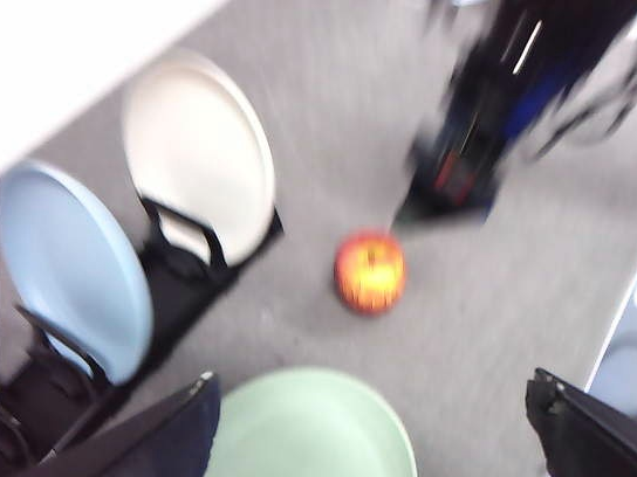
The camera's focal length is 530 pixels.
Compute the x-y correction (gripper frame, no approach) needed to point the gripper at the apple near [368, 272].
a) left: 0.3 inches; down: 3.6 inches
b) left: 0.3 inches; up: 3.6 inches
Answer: a
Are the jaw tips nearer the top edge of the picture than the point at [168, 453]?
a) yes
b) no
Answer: a
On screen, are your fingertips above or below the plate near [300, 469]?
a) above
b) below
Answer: a
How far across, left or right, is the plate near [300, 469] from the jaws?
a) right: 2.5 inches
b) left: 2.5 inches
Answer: b
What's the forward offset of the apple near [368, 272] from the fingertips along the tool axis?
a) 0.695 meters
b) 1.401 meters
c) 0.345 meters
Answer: c
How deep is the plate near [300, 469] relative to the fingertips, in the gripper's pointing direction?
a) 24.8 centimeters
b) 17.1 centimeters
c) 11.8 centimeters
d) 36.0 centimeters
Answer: a
